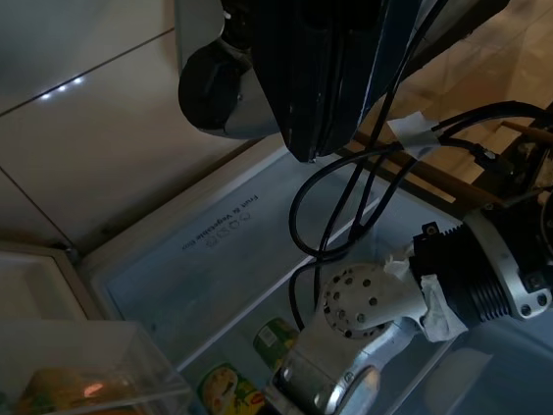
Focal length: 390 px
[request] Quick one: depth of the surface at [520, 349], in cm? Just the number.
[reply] 55.9
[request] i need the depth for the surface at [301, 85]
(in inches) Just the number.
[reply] 3.0
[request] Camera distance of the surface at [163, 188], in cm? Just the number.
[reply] 71.2
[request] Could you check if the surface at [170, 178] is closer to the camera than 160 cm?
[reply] yes
